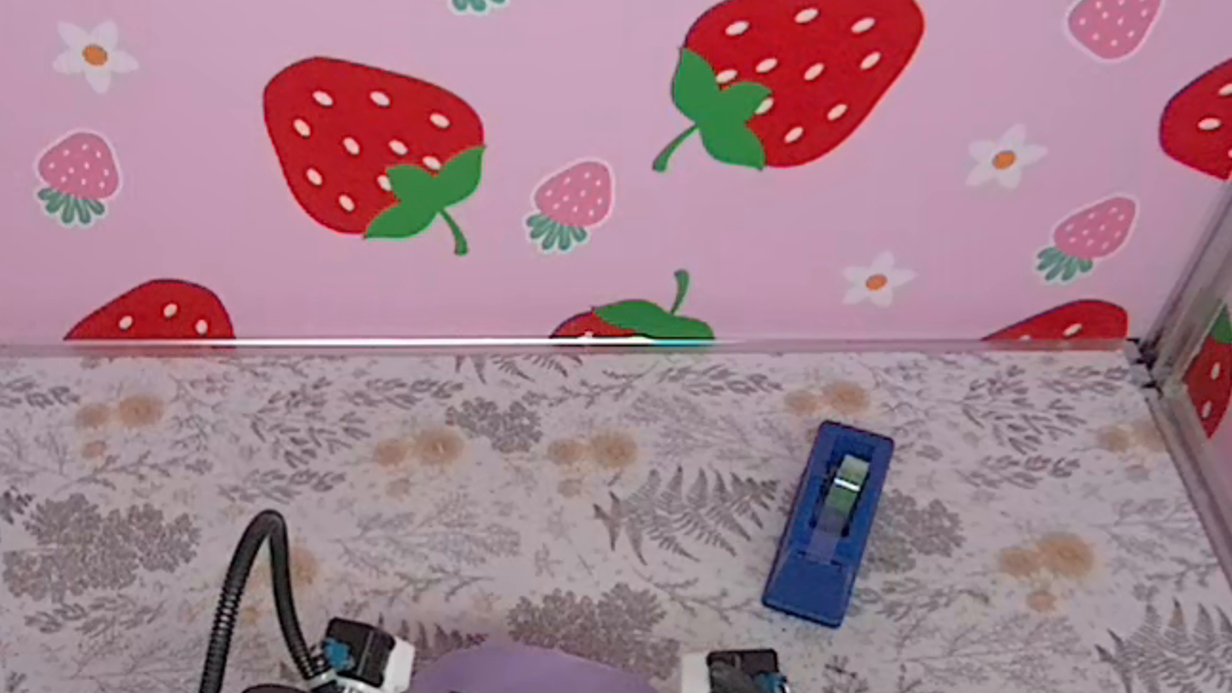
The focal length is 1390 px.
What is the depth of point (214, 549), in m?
1.108
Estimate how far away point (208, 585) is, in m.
1.084
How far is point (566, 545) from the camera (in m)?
1.106
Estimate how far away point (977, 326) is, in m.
1.282
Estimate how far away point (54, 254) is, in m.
1.190
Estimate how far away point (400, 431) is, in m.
1.191
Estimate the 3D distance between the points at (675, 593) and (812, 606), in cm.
10.4
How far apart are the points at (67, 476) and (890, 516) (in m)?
0.676
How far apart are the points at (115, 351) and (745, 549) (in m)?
0.582
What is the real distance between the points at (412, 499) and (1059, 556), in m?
0.517
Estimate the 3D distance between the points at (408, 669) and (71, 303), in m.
0.618
